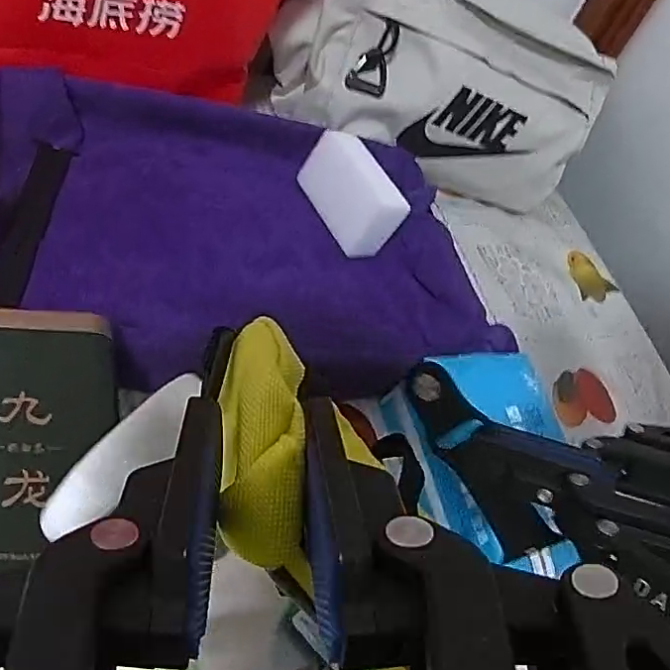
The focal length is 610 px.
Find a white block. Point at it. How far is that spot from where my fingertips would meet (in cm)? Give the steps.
Where the fingertips would meet: at (255, 420), depth ≈ 13.1 cm
White block: at (357, 201), depth ≈ 41.3 cm
Ahead = object depth − fingertip depth = 41.3 − 13.1 = 28.2 cm
Right of the fingertips ≈ 6.9 cm
Down from the fingertips ≈ -7.6 cm
Total distance = √(ahead² + right² + down²) = √(28.2² + 6.9² + (-7.6)²) = 30.0 cm
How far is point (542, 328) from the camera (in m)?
0.466
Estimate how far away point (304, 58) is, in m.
0.478
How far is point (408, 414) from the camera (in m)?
0.331
